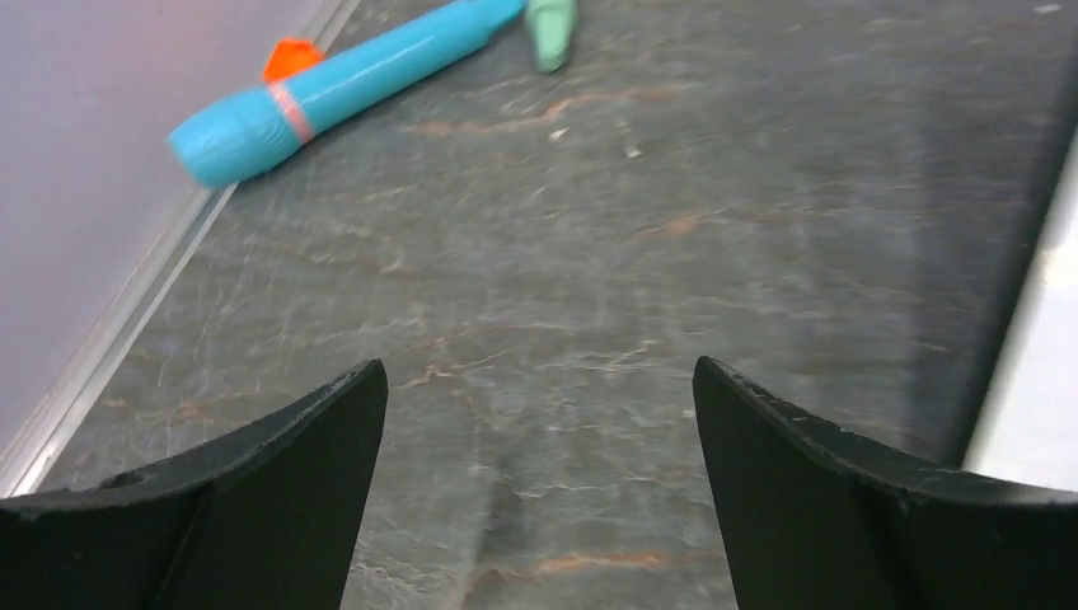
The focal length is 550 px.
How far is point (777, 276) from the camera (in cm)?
27.8
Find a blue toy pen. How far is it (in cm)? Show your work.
Pixel: (343, 83)
Edges: (180, 162), (502, 26)
Span in the image = sqrt((502 - 180)**2 + (162 - 26)**2) = 350 px
Actual span ~ 21.1 cm
Depth = focal length * actual span / span in the image = 550 * 21.1 / 350 = 33.2 cm
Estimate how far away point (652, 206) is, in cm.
30.4
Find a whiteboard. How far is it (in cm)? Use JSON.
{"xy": [1036, 331], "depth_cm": 15.3}
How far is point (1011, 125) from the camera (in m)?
0.31
